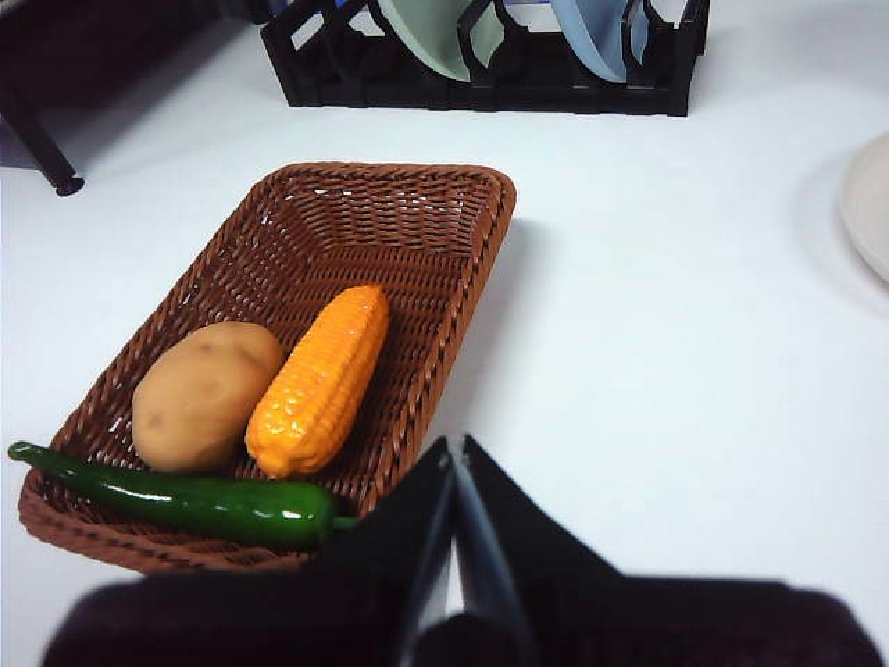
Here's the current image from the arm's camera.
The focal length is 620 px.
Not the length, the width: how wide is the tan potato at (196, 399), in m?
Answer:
0.06 m
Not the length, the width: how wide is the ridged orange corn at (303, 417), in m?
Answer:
0.04 m
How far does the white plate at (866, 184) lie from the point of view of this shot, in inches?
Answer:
16 in
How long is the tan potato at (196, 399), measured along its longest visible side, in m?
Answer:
0.09 m
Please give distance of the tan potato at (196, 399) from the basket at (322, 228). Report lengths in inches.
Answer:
7 in
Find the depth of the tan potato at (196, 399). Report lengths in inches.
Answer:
13 in
